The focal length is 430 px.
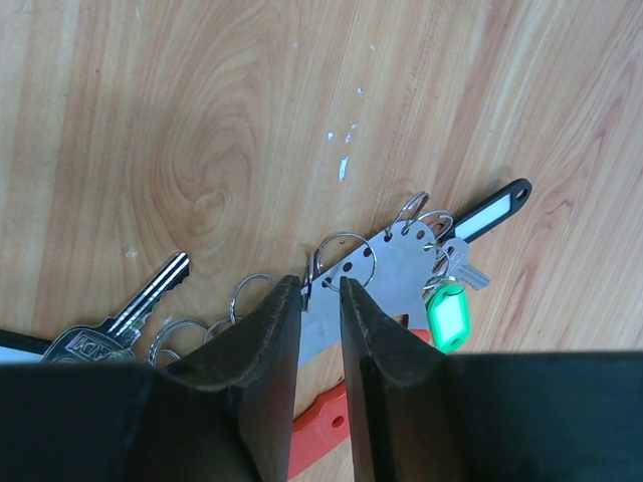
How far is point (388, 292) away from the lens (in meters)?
0.181

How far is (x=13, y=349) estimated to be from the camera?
117 millimetres

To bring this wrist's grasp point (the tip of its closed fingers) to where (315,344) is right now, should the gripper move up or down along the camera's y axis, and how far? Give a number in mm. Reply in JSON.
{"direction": "down", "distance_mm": 24}

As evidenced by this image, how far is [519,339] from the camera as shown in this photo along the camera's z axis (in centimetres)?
27.1

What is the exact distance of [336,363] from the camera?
190mm

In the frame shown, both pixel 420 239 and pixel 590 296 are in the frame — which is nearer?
pixel 420 239

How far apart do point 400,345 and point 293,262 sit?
0.252 feet

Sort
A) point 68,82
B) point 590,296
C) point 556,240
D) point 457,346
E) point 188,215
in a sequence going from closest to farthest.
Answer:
point 68,82, point 188,215, point 457,346, point 556,240, point 590,296

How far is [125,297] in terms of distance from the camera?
130mm

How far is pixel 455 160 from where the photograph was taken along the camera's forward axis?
7.16 inches

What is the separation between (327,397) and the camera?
0.191 metres

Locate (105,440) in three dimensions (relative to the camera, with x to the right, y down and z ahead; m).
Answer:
(-0.016, 0.014, 0.031)

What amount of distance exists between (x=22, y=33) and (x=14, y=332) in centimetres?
7.7

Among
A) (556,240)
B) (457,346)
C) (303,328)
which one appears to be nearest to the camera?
(303,328)

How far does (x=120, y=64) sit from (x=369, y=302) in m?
0.089

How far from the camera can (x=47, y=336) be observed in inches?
4.83

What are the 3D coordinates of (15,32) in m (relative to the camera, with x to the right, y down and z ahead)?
(-0.068, -0.046, 0.095)

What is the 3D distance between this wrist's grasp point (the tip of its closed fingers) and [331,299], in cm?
1.9

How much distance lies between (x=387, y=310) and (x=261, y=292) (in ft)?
0.195

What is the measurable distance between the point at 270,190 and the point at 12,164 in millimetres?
70

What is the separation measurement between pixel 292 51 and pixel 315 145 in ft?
0.099

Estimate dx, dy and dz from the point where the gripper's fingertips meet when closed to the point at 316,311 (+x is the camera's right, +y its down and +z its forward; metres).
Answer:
(0.003, 0.010, 0.015)

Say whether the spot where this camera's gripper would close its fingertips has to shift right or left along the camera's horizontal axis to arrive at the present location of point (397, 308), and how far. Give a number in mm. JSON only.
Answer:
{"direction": "right", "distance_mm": 38}

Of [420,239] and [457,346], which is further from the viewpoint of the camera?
[457,346]

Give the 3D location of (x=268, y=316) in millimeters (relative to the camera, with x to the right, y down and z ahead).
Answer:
(-13, 19, 107)

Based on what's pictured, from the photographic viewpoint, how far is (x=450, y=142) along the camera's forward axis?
0.176 m

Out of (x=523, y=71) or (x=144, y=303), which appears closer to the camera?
(x=144, y=303)
